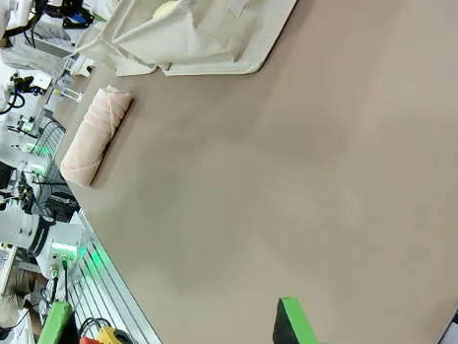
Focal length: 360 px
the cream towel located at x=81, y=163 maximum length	21.3 centimetres
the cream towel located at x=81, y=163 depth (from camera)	71.0 centimetres
